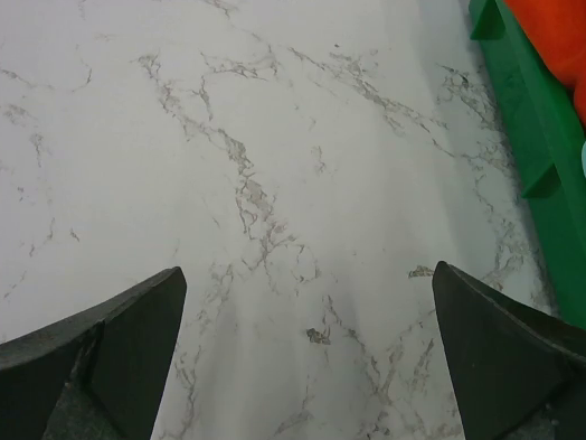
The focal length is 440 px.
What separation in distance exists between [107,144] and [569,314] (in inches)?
10.30

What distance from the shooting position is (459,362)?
0.122 meters

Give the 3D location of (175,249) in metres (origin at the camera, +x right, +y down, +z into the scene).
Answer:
(-0.060, 0.015, 0.227)

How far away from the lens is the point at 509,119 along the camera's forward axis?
9.94 inches

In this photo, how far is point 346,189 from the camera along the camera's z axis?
243mm

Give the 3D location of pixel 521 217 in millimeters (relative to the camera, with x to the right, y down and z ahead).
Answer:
(125, -1, 233)

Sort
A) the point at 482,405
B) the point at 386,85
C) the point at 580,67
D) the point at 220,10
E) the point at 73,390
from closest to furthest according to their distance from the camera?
the point at 73,390, the point at 482,405, the point at 580,67, the point at 386,85, the point at 220,10

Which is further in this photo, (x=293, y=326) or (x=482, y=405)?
(x=293, y=326)

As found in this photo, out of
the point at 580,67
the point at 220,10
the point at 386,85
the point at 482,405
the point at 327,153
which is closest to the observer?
the point at 482,405

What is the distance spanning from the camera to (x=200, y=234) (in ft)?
0.758

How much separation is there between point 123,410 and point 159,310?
0.029 metres

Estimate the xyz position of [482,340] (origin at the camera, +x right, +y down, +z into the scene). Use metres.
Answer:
(0.047, 0.030, 0.105)

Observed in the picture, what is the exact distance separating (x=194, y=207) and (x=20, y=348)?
0.159 metres

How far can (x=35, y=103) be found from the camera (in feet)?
0.905

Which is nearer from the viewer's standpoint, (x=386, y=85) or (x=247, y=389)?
(x=247, y=389)

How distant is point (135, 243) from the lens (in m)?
0.229

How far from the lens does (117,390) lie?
99 millimetres

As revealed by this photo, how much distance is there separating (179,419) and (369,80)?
8.81 inches

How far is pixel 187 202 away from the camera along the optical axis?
24.1 cm

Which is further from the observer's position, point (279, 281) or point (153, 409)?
point (279, 281)

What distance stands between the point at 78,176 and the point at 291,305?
0.141 meters

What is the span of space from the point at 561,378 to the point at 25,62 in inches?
13.37

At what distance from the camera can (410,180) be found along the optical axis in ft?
0.806
